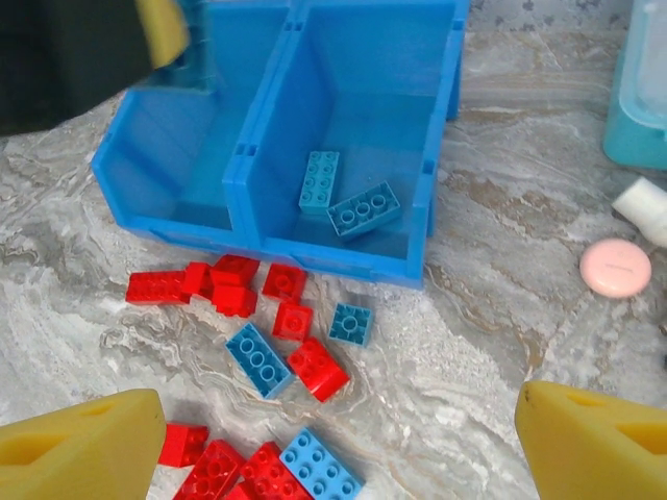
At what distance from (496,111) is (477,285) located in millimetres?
190

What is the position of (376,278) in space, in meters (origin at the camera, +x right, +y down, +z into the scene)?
(0.035, 0.024, 0.343)

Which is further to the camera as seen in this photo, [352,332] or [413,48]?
[413,48]

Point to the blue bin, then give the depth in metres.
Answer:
(344, 261), 0.334 metres

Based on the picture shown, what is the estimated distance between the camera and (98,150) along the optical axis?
0.370 m

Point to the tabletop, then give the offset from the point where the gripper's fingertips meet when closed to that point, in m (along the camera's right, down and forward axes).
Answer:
(490, 314), offset (0.132, 0.019, 0.255)

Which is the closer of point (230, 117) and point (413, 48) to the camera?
point (413, 48)

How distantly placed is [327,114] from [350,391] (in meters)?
0.293

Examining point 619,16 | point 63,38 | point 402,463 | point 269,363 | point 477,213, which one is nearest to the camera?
point 63,38

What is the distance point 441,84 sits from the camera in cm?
31.0

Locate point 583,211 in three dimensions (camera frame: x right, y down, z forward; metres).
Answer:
(0.223, -0.035, 0.362)

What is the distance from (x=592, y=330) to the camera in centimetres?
32.6

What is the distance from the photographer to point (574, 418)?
72 mm

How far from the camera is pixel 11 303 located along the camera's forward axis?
47.4 centimetres

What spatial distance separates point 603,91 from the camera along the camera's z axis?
0.401 metres

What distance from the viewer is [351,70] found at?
436mm

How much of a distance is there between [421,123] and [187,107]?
26.2 centimetres

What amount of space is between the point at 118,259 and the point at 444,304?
361 mm

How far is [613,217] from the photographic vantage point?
354 millimetres
